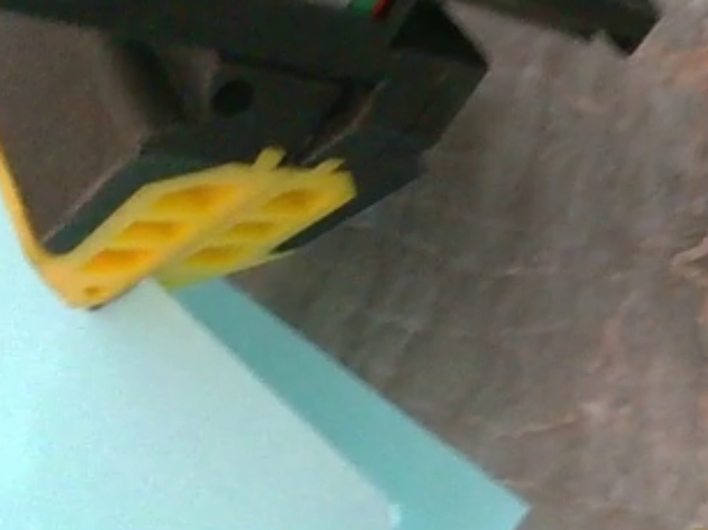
The real-world distance between the spot at pixel (197,28) and the spot at pixel (621,365) is approximately 110 mm.
Seen from the camera, the spot at pixel (381,139) lies at a depth of 130 mm.
The z-distance from the camera to the spot at pixel (621,365) is 173 mm.
